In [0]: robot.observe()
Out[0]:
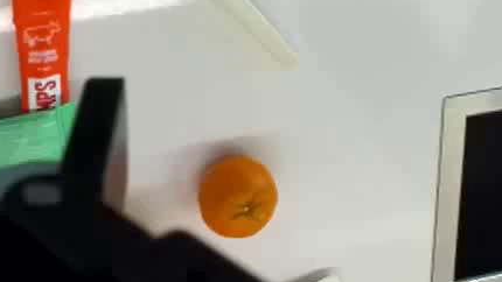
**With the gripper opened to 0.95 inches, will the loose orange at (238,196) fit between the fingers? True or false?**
False.

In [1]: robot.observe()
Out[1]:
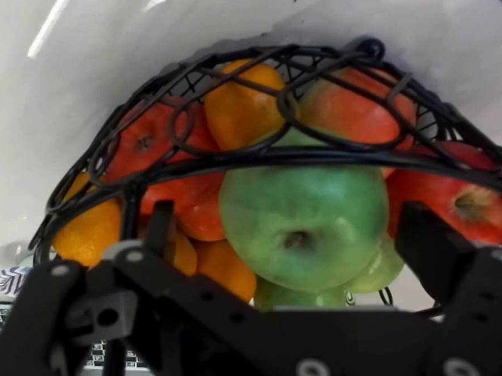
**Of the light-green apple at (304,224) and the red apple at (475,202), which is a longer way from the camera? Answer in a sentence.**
The more distant is the red apple.

